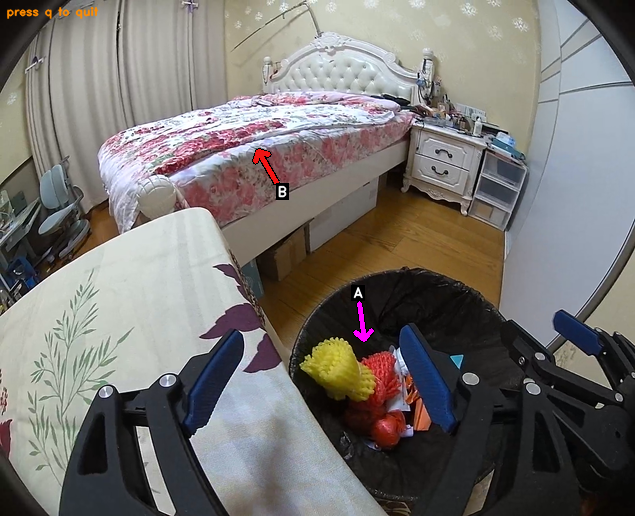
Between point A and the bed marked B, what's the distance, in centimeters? approximately 57.4 cm
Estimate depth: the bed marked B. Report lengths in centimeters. approximately 62.3 cm
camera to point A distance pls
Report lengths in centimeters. approximately 31.4 cm
